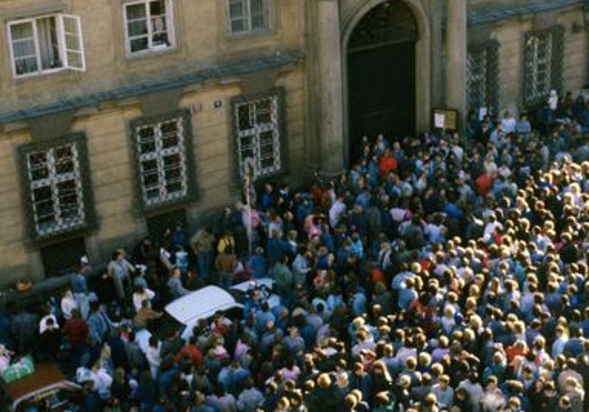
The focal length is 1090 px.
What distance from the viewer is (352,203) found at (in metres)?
25.9

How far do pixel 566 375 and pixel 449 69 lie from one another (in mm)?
14186

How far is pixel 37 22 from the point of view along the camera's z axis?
80.6 feet

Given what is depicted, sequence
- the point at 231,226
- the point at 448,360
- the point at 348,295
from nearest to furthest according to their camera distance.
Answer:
the point at 448,360 → the point at 348,295 → the point at 231,226

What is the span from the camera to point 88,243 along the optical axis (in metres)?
26.3

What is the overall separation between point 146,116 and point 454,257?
8441mm

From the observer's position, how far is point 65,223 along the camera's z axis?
84.5ft

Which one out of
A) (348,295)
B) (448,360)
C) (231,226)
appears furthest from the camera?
(231,226)

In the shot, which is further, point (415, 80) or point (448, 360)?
point (415, 80)

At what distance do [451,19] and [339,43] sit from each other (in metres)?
3.84

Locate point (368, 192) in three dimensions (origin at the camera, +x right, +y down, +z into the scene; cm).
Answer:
(175, -31, 2587)

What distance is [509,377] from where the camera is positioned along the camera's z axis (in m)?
18.8

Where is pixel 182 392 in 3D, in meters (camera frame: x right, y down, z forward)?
(-1.94, 3.23, 19.12)

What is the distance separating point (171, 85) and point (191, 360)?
8.61 metres

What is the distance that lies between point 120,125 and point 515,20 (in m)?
13.4

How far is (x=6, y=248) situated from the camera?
2503 cm

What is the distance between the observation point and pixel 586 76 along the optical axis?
35.9 meters

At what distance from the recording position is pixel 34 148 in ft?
81.4

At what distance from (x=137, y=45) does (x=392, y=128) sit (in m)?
8.14

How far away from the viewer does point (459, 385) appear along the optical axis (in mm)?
18490

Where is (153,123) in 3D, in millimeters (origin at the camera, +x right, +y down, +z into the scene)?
(-3397, -1981, 26385)

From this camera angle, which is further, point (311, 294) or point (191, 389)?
point (311, 294)
